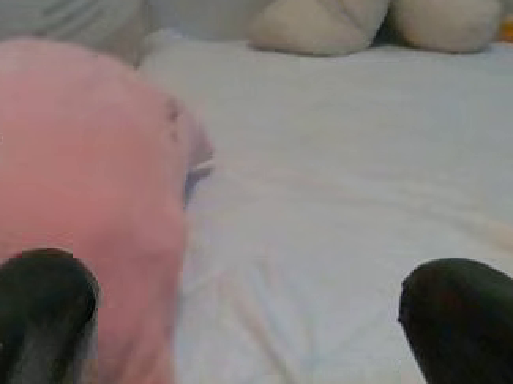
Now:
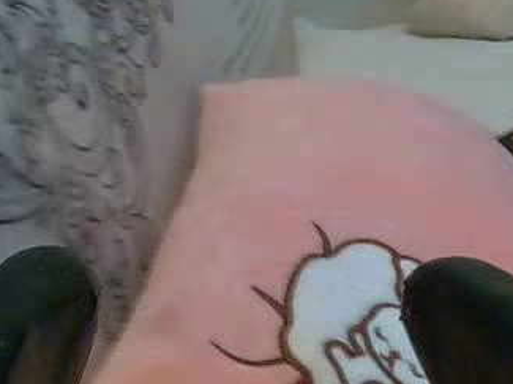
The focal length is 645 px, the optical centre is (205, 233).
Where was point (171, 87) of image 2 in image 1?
out of view
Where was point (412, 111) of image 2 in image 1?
[64, 58]
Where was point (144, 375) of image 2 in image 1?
out of view
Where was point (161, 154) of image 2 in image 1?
out of view
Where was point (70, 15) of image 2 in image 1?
out of view
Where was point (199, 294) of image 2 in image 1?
out of view
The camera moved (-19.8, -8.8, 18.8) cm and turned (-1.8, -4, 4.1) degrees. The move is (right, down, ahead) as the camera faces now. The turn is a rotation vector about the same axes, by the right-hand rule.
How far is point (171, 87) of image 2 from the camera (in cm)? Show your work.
Same point in image 1: out of view, so can't triangulate
Depth ≈ 37.5 cm
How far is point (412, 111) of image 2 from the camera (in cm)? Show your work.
Same point in image 1: (64, 58)
Lens distortion: small
With the camera's turn undone = (64, 58) rotated by (1.8, 4, -4.1) degrees = (97, 47)
Shift in x = 97 - 412 = -315 px
Pixels from centre = 97 - 205 = -108 px
Depth = (focal length * move right - pixels from centre * move ahead) / shift = (645 * (-19.8) - (-108) * 18.8) / (-315) = (-12771 - (-2030.4)) / (-315) = -10740.6 / (-315) = 34.1 cm
